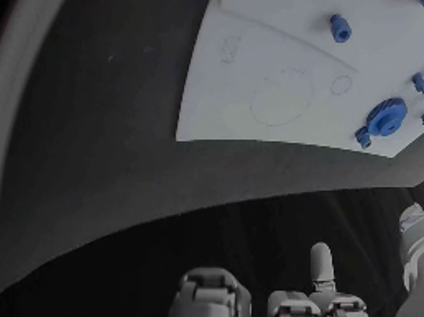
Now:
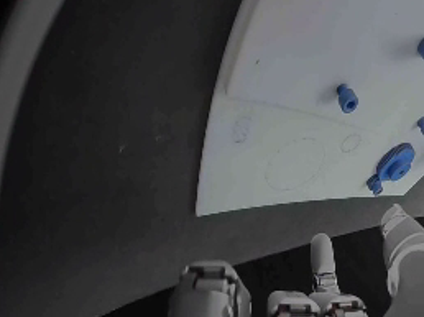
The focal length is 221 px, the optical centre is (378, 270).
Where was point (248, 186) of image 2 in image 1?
[232, 114]
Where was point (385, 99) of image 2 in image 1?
[380, 41]
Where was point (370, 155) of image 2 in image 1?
[361, 103]
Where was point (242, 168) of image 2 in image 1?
[227, 93]
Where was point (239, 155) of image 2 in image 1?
[225, 77]
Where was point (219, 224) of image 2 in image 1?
[199, 154]
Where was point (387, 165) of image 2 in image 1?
[377, 117]
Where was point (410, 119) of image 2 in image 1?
[404, 71]
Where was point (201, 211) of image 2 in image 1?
[181, 136]
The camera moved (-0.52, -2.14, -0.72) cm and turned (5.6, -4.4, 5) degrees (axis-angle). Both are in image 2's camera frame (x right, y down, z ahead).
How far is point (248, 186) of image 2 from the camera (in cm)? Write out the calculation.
Same point in image 1: (232, 114)
Lens distortion: too large to triangulate
Depth by eye ≈ 17.8 cm
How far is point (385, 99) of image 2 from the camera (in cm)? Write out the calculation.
Same point in image 1: (380, 41)
Lens distortion: too large to triangulate
Depth by eye ≈ 17.3 cm
